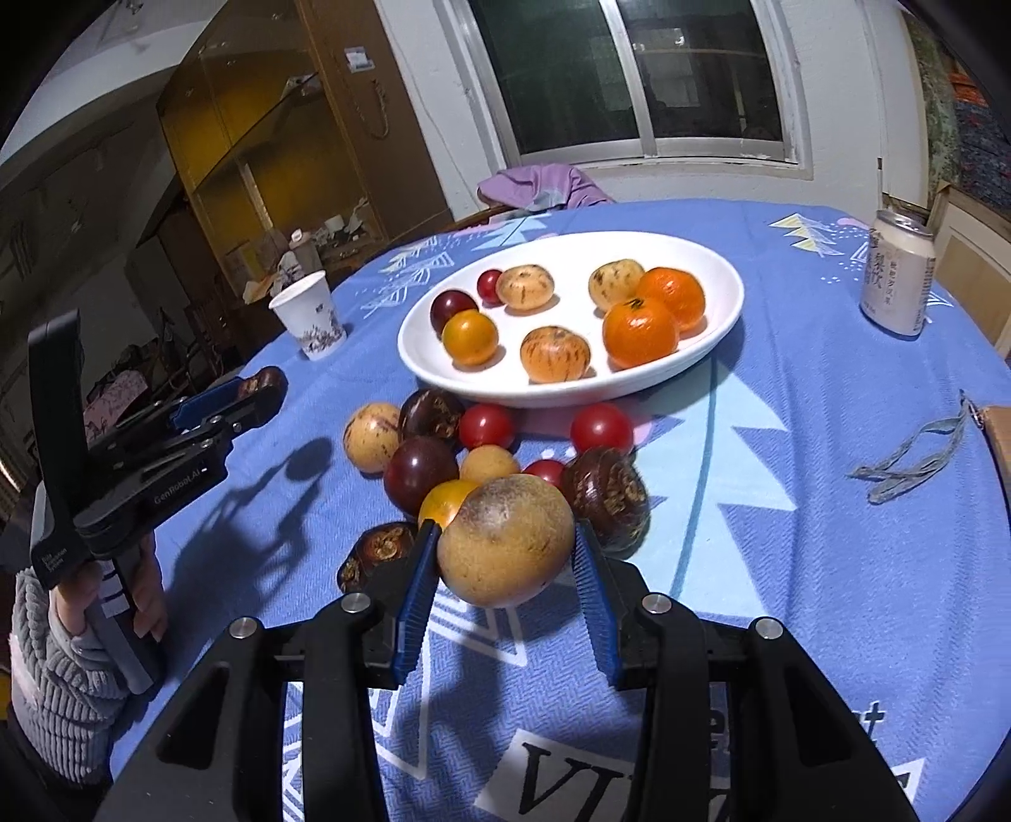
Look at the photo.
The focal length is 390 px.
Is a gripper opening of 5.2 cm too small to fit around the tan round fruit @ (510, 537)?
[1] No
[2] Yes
1
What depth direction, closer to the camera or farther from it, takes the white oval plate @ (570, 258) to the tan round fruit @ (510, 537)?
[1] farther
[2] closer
2
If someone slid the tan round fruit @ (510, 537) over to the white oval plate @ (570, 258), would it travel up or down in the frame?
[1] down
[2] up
2
